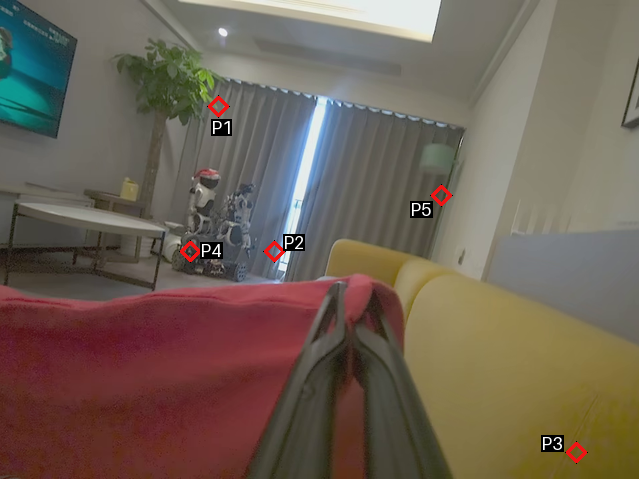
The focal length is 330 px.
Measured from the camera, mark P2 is 12.3 feet away.
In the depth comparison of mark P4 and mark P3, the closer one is mark P3.
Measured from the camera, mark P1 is 12.9 feet away.
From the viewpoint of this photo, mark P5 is 11.3 feet away.
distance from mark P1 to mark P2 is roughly 5.8 feet
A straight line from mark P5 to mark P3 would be 11.3 feet long.
